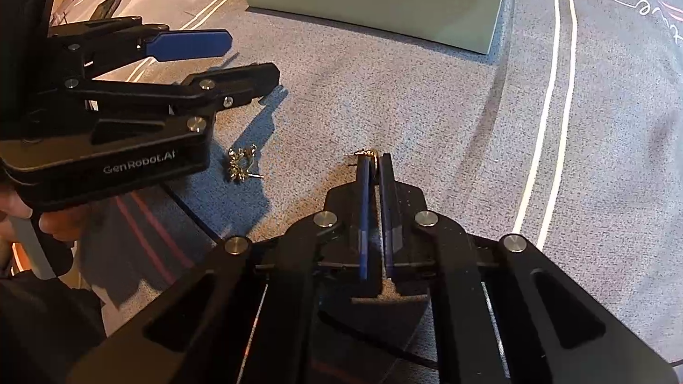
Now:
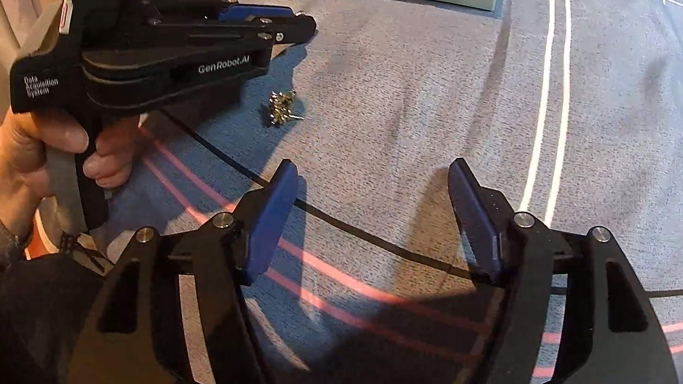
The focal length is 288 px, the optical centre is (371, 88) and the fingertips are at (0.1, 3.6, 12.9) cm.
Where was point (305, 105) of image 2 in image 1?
[266, 162]
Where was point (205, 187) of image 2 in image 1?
[169, 241]
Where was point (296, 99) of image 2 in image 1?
[258, 155]
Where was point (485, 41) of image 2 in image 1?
[474, 96]
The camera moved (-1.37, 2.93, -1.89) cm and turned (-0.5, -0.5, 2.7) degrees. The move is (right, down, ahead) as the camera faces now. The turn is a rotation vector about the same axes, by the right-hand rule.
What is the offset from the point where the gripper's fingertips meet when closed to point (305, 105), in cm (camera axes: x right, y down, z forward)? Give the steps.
In image 1: (266, 162)
Lens distortion: too large to triangulate
Depth: about 15.7 cm
Right of the camera = (x - centre x) * depth / focal length = (305 - 371) * 15.7 / 288 = -3.6 cm
Down from the camera = (y - centre y) * depth / focal length = (105 - 88) * 15.7 / 288 = 0.9 cm
From the fingertips = (right, down, depth) - fingertips = (-3.6, 0.9, 15.7) - (0.1, 3.6, 12.9) = (-3.7, -2.7, 2.8) cm
Between the fingers? no
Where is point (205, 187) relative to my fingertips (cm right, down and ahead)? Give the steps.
In image 1: (169, 241)
Lens distortion: too large to triangulate
Depth: about 13.0 cm
Right of the camera: about -8.9 cm
Down from the camera: about 5.4 cm
From the fingertips = (right, down, depth) - fingertips = (-8.9, 5.4, 13.0) - (0.1, 3.6, 12.9) = (-9.0, 1.8, 0.1) cm
Between the fingers? no
